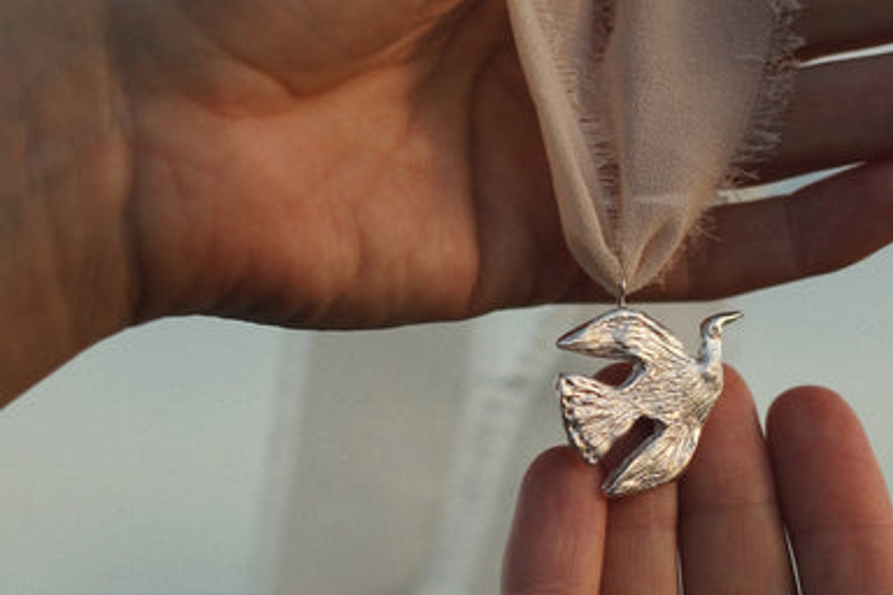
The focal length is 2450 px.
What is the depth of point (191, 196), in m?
0.395
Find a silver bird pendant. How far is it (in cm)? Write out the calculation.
Position in the image: (643, 393)
Endpoints: (605, 491), (666, 328)
Apparent size = sqrt((666 - 605)^2 + (491 - 328)^2) = 174 px
Physical size ≈ 2.8 cm
Distance = focal length * physical size / apparent size = 2450 * 2.8 / 174 = 39.4 cm
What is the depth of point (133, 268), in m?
0.403
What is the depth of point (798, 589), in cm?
39.2
